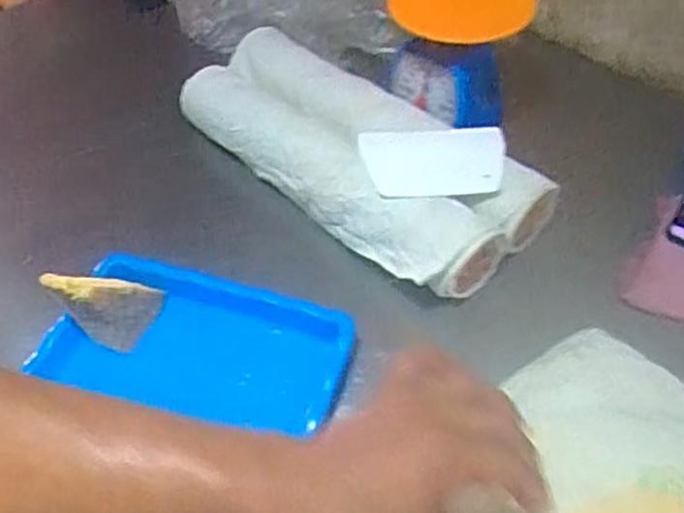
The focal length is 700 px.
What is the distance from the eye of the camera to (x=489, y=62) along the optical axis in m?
0.73

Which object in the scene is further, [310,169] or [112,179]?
[112,179]

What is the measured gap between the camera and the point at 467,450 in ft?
1.16

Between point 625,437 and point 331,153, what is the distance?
1.341 ft

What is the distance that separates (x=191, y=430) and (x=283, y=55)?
1.913ft

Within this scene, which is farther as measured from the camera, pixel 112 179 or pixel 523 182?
pixel 112 179

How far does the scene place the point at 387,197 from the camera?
71.3 cm

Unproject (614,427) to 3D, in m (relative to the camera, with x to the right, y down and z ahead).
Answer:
(0.234, 0.147, 0.596)

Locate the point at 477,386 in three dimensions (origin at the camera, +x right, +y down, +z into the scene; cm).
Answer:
(7.7, 7.4, 39.6)

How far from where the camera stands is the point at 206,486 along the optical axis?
355 millimetres

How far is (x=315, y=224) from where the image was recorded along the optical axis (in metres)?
0.75

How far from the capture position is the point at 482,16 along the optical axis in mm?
908

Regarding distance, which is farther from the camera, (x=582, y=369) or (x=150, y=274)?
(x=150, y=274)

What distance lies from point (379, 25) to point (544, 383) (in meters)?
0.48

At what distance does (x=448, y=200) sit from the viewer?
691 millimetres

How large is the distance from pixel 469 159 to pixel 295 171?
0.19 m

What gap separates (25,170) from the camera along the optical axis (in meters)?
1.10

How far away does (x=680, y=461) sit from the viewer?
572mm

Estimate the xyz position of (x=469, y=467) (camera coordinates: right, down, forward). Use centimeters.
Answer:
(6.4, 10.6, 34.8)

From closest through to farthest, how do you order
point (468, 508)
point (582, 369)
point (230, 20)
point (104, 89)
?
1. point (468, 508)
2. point (582, 369)
3. point (230, 20)
4. point (104, 89)

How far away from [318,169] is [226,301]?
176 millimetres

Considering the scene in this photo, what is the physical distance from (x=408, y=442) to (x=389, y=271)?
1.168ft

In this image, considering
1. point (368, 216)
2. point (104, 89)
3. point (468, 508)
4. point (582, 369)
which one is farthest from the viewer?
point (104, 89)
